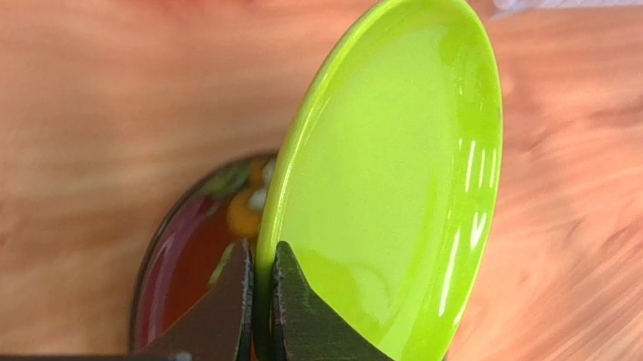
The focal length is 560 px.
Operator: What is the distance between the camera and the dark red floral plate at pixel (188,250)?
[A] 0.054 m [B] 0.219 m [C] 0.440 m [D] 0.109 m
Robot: [B] 0.219 m
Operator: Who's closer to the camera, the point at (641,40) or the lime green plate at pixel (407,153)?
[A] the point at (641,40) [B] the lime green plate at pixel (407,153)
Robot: [B] the lime green plate at pixel (407,153)
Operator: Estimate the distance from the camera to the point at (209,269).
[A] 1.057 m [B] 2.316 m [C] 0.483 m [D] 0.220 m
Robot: [D] 0.220 m
